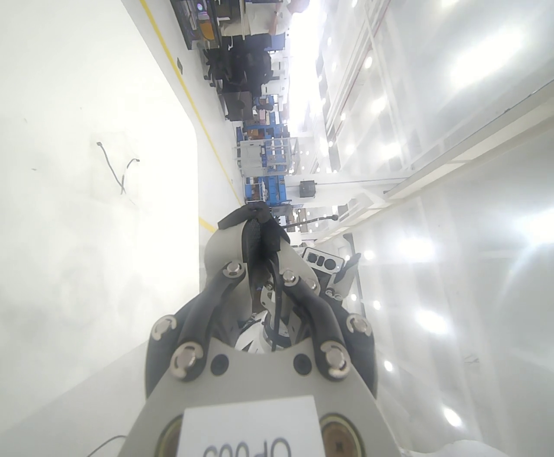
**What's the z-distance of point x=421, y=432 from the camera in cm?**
429.2 cm

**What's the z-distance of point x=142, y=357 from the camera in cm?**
33.4 cm

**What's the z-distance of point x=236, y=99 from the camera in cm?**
395.0 cm

